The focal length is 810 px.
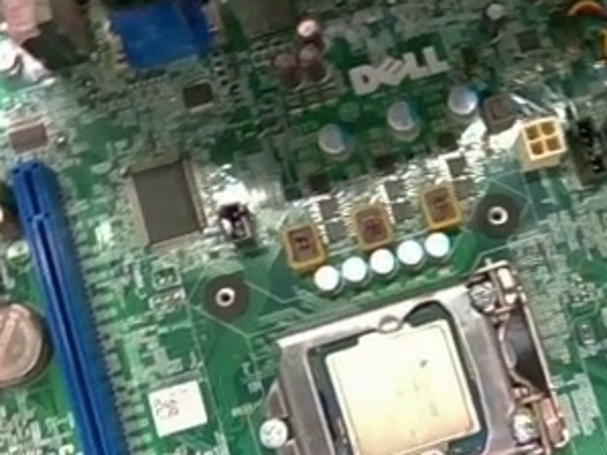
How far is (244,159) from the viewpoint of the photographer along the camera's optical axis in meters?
0.224

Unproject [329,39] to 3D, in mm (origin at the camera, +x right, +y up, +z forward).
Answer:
(8, 52, 227)

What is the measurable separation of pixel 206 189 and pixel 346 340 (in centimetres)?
5.6

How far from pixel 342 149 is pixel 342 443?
76mm

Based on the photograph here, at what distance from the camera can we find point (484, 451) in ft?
0.648

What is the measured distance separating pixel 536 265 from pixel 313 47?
8.2 cm

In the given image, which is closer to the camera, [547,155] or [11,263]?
[547,155]

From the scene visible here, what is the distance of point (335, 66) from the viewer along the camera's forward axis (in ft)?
0.740

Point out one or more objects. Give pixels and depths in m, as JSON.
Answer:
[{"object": "cpu", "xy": [402, 397], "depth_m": 0.200}]

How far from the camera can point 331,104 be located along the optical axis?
224 millimetres

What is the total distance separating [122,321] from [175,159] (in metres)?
0.045

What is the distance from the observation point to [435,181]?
216 millimetres

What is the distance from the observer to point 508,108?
213 millimetres

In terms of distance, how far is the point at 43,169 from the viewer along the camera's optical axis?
0.718 feet

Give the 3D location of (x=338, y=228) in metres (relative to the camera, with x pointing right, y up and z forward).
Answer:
(0.010, 0.000, 0.215)

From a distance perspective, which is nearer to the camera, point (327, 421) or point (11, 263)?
point (327, 421)

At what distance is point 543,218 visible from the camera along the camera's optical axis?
0.692 ft

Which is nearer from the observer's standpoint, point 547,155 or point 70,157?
point 547,155
